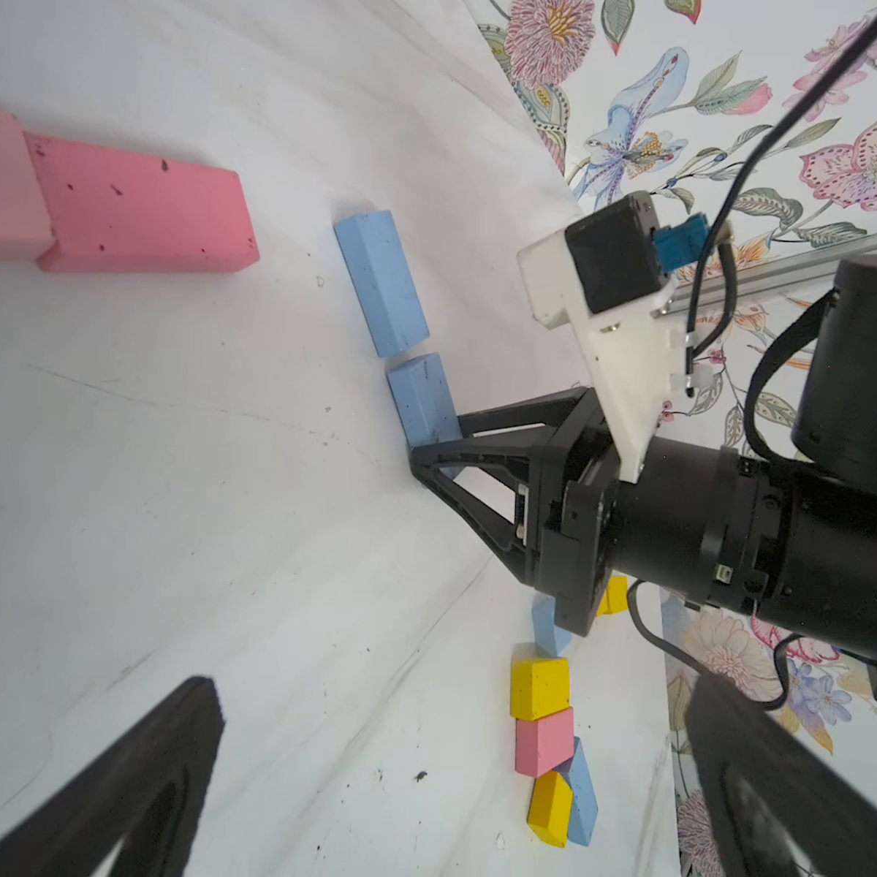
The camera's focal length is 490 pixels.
### From the camera's view, which way, left or right, would the yellow block at 538,677 need to slide to meet the gripper?
Left.

### Which arrow key, right or left, moves a cursor on this image from the yellow block at 538,677 toward the blue block at 368,239?
Left.

